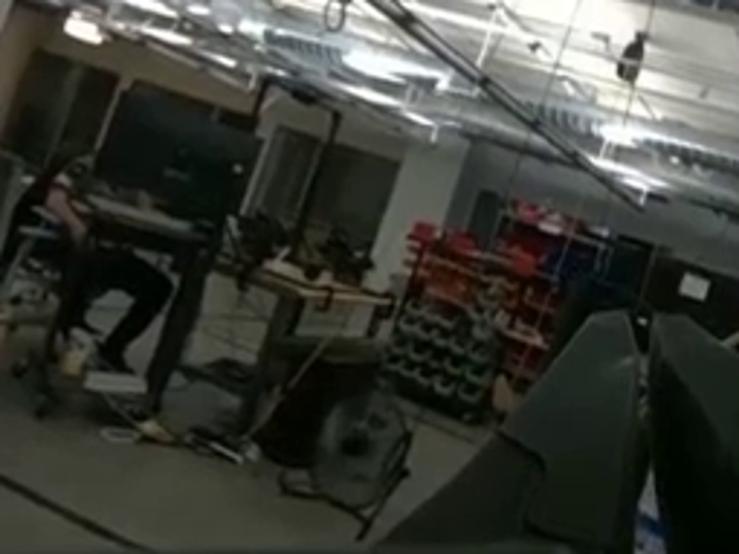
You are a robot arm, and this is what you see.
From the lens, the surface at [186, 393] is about 4.48 m away.
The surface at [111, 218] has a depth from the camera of 4.16 m.
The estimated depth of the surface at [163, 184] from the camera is 4.71 m.
